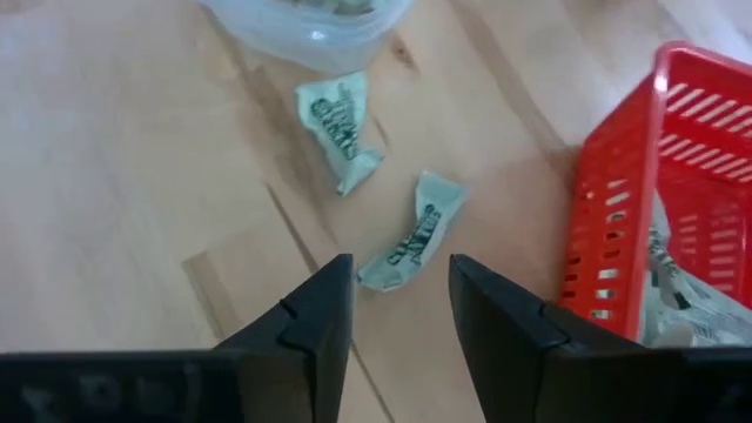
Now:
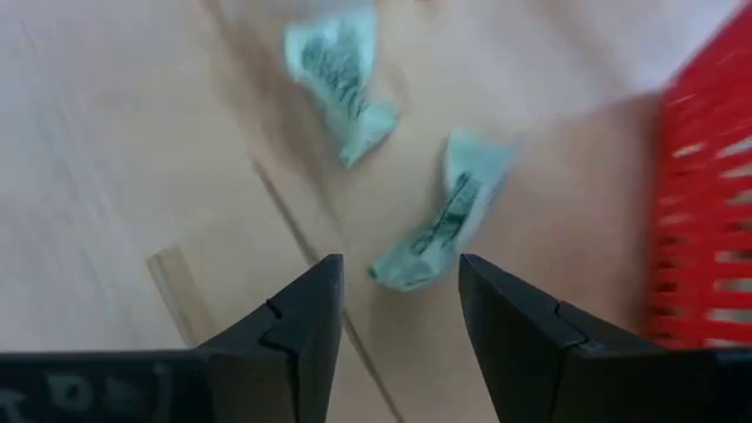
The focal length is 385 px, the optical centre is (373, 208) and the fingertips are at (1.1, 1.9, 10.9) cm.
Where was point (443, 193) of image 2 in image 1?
[413, 220]
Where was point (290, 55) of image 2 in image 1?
[301, 110]
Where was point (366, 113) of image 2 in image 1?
[358, 157]
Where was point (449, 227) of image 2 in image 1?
[417, 245]
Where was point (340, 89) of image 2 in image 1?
[339, 138]
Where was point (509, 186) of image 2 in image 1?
[461, 216]
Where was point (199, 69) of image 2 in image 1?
[225, 115]
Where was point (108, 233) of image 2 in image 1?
[149, 240]
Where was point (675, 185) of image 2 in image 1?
[583, 217]
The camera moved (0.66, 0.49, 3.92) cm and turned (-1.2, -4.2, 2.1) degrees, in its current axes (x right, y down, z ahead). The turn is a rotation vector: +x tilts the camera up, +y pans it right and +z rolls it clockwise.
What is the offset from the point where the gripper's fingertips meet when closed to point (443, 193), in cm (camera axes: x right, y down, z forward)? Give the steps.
In image 1: (413, 220)
Lens distortion: small, but the point shifts too little to triangulate reliably
Estimated depth: about 12.8 cm
Right of the camera = (x - centre x) * depth / focal length = (443 - 373) * 12.8 / 385 = 2.3 cm
Down from the camera = (y - centre y) * depth / focal length = (193 - 208) * 12.8 / 385 = -0.5 cm
Offset = (right, down, depth) - fingertips = (2.3, -0.5, 12.8) - (1.1, 1.9, 10.9) = (1.2, -2.4, 1.9) cm
Between the fingers? no
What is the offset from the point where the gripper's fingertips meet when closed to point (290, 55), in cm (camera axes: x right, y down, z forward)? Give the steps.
In image 1: (301, 110)
Lens distortion: small
Without the rotation = (301, 110) rotated by (1.2, 4.2, -2.1) degrees = (326, 105)
Disparity in y = 105 - 55 = 50 px
Pixels from centre = 105 - 208 = -103 px
Depth = (focal length * move down - pixels from centre * move ahead) / disparity = (385 * 0.49 - (-103) * 3.92) / 50 = (188.65 - (-403.76)) / 50 = 592.41 / 50 = 11.8 cm
Right of the camera = (x - centre x) * depth / focal length = (290 - 373) * 11.8 / 385 = -2.5 cm
Down from the camera = (y - centre y) * depth / focal length = (55 - 208) * 11.8 / 385 = -4.7 cm
Offset = (right, down, depth) - fingertips = (-2.5, -4.7, 11.8) - (1.1, 1.9, 10.9) = (-3.6, -6.6, 0.9) cm
Between the fingers? no
